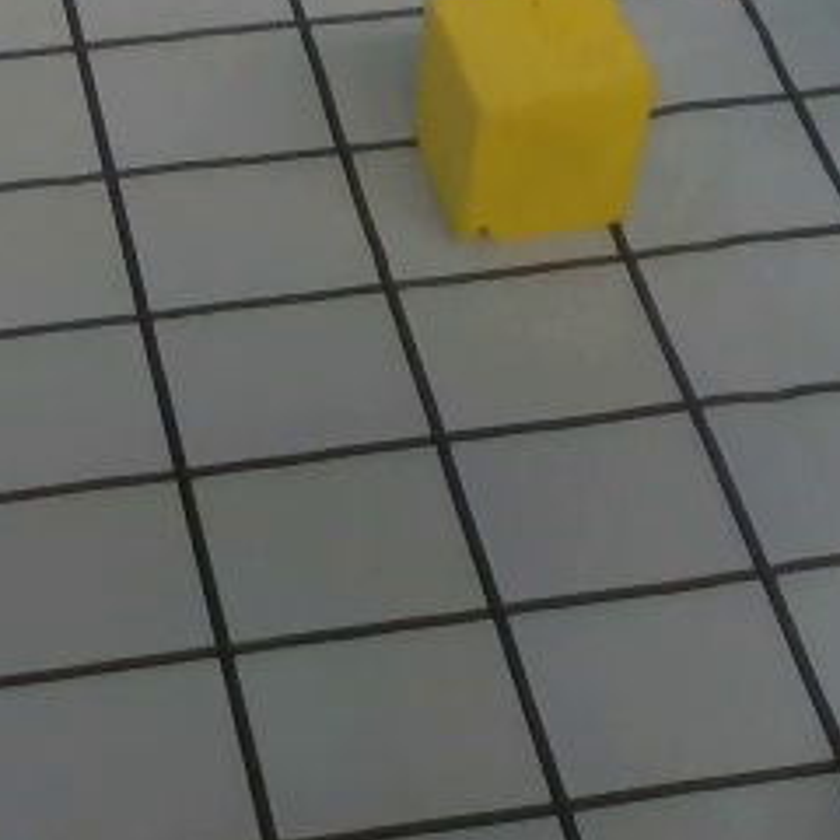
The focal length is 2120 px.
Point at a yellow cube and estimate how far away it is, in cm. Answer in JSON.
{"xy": [537, 89], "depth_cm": 42.4}
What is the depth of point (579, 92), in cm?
42.5
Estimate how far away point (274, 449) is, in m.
0.41
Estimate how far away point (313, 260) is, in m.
0.45
